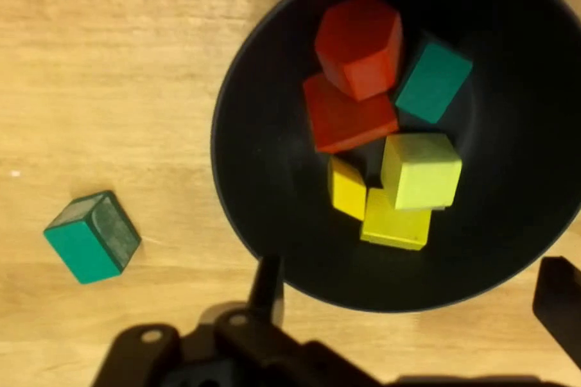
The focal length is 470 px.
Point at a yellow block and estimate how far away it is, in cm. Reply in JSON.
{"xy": [395, 228], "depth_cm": 25.6}
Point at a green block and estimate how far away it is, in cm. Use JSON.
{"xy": [92, 236], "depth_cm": 25.9}
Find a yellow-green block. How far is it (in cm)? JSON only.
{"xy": [420, 172], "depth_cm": 23.6}
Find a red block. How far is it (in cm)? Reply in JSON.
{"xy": [357, 43], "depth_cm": 20.0}
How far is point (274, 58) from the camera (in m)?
0.210
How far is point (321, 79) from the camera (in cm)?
23.5
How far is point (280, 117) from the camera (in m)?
0.240
